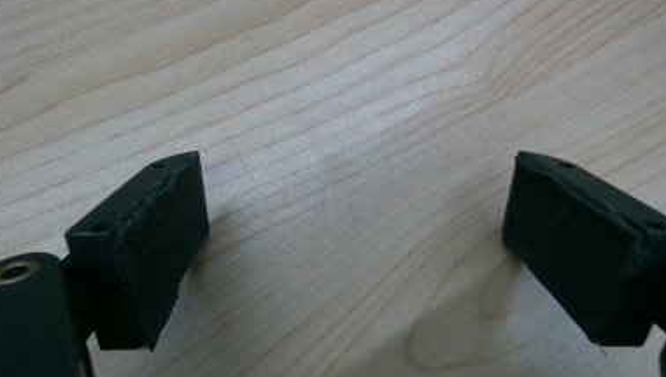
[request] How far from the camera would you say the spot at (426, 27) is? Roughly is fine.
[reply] 13 centimetres
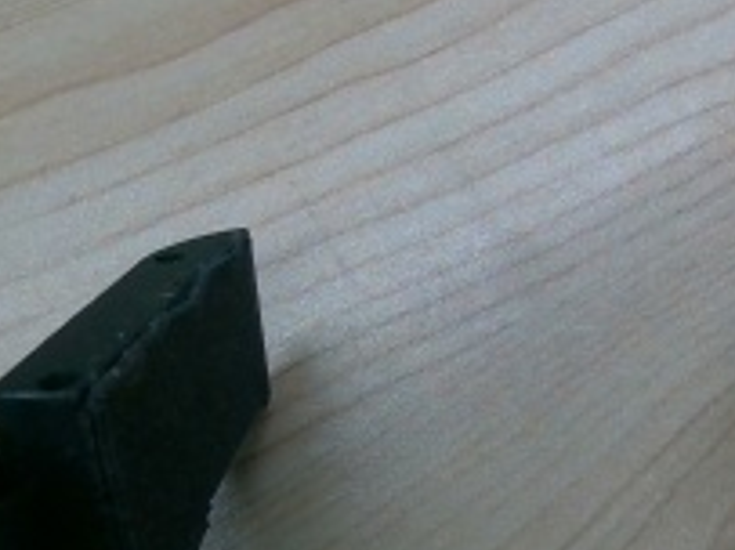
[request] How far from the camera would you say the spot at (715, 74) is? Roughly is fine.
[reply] 12 centimetres
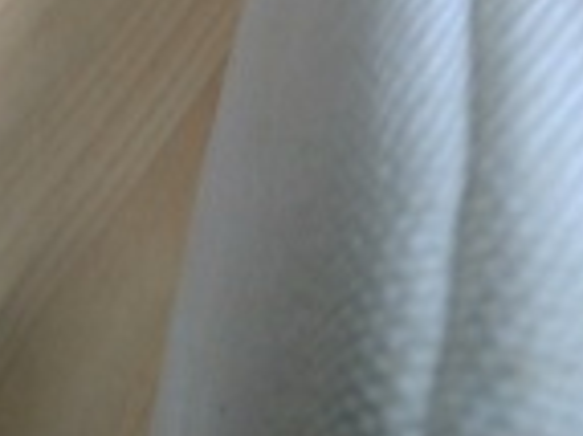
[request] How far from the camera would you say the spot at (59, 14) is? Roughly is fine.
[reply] 16 centimetres
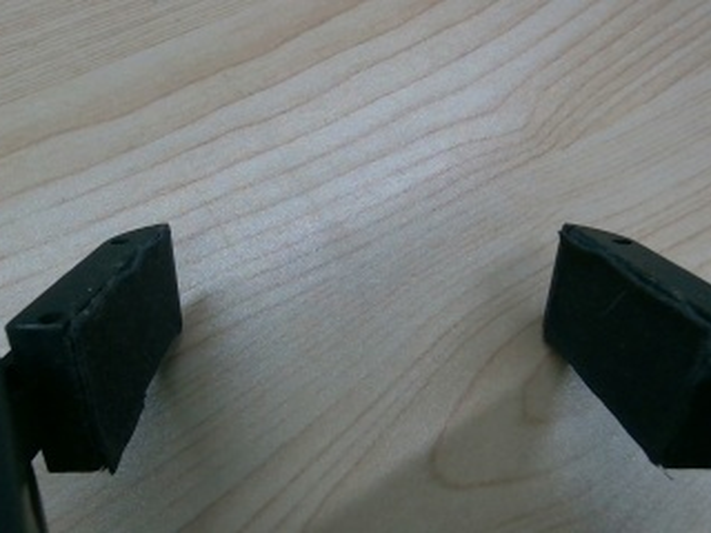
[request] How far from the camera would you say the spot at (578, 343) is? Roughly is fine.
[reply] 9 centimetres
